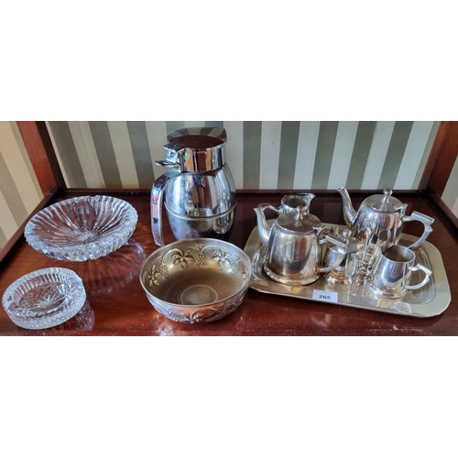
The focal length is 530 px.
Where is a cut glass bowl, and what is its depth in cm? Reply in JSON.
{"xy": [81, 227], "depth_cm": 112.0}
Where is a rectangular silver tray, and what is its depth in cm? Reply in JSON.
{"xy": [359, 291], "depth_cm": 92.7}
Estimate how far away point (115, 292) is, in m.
0.945
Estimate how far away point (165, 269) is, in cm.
97.0
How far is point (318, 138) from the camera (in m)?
1.195
